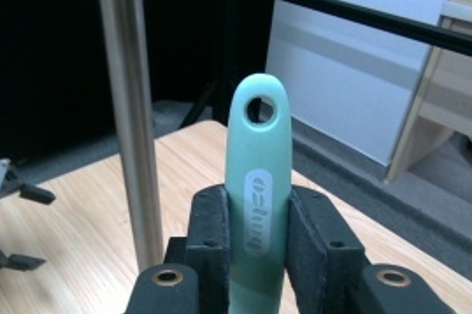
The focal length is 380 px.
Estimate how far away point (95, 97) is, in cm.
162.6
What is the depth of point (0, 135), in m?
1.429
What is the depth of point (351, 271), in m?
0.075
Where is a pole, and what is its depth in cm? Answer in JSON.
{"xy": [128, 114], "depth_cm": 17.5}
